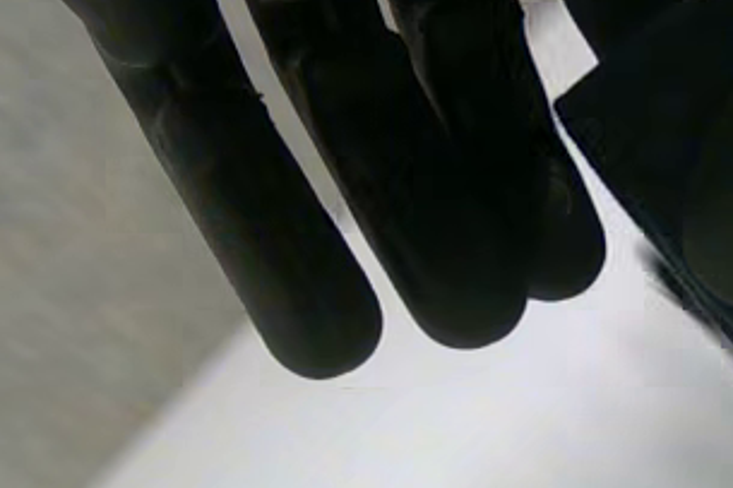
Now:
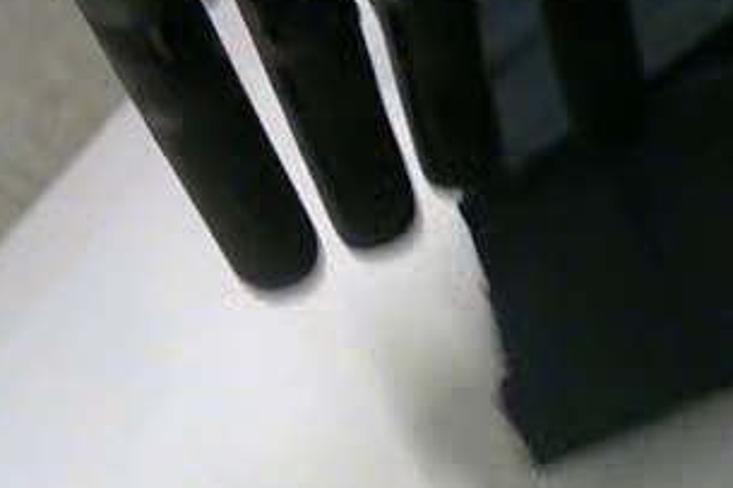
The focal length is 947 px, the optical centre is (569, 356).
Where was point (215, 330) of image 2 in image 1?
out of view
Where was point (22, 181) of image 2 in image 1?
[145, 399]
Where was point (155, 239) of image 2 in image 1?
out of view
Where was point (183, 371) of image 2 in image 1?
out of view
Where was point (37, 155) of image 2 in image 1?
[159, 377]
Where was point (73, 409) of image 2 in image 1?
out of view
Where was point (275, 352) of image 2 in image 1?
out of view
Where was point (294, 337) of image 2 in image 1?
out of view
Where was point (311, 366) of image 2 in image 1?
out of view
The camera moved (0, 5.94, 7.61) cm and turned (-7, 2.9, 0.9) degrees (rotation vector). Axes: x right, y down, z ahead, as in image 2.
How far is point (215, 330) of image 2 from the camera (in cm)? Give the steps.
Match in image 1: out of view, so can't triangulate
Depth ≈ 28.9 cm
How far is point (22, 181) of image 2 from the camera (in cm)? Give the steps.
Match in image 1: (145, 399)
Lens distortion: small
Without the rotation = (145, 399) rotated by (7, -2.9, -0.9) degrees = (85, 290)
Shift in y = 290 − 181 = 109 px
Pixels from centre = 290 − 356 = -66 px
Depth = (focal length × move down − pixels from centre × move ahead) ÷ shift = (947 × 5.94 − (-66) × 7.61) ÷ 109 = (5625.18 − (-502.26)) ÷ 109 = 6127.44 ÷ 109 = 56.2 cm
